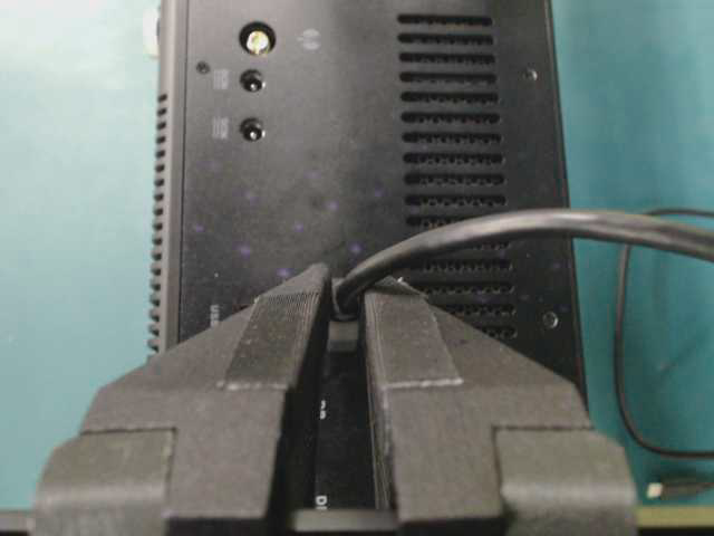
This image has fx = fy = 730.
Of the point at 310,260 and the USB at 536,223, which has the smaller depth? The USB at 536,223
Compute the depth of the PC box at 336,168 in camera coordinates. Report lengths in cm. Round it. 20 cm
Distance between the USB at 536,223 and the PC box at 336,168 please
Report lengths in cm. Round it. 8 cm
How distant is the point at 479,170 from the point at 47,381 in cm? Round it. 26 cm
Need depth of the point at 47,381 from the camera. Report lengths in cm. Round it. 36 cm
